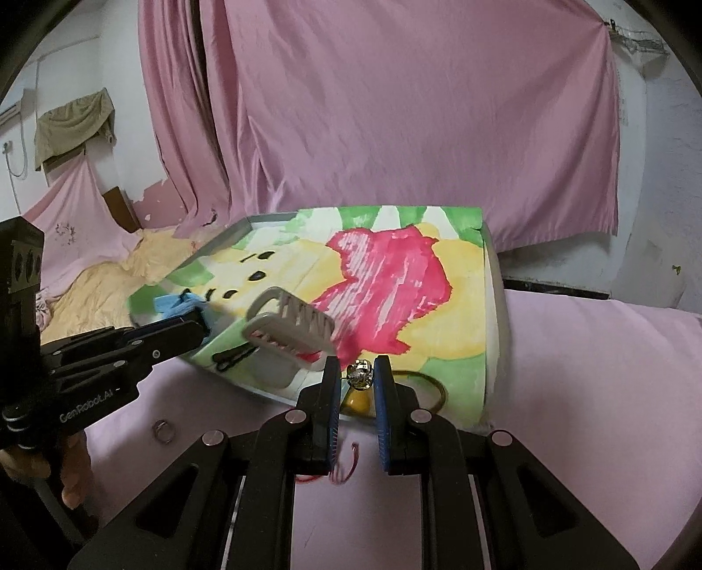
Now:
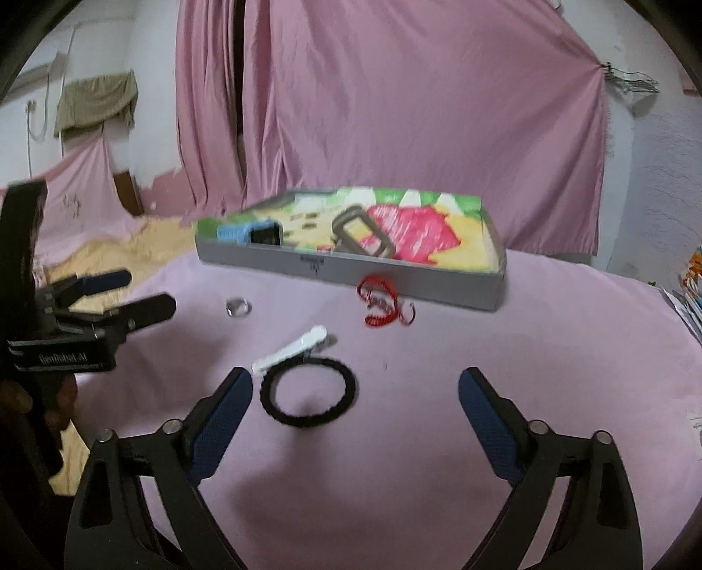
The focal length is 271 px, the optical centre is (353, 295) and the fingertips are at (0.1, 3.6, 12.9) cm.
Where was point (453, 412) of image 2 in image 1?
out of view
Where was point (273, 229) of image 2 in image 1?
[195, 312]
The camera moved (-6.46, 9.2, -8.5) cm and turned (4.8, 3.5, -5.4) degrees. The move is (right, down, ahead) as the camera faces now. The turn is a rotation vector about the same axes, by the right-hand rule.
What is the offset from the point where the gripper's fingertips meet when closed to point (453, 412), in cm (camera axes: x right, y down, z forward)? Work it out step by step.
Match in image 1: out of view, so can't triangulate
Estimated depth ≈ 13.6 cm
Right of the camera ≈ 5.7 cm
Down from the camera ≈ 6.7 cm
Offset = (right, down, depth) − fingertips = (5.7, 6.7, 13.6) − (0.1, 3.6, 12.9) = (5.6, 3.1, 0.7) cm
Would closing now pinch that exact spot? no
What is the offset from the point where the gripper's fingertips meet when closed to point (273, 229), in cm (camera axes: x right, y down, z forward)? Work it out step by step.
Match in image 1: (195, 312)
Lens distortion: too large to triangulate
Estimated depth ≈ 28.4 cm
Right of the camera ≈ -8.8 cm
Down from the camera ≈ -7.3 cm
Offset = (right, down, depth) − fingertips = (-8.8, -7.3, 28.4) − (0.1, 3.6, 12.9) = (-8.9, -10.9, 15.5) cm
Would closing now pinch that exact spot? no
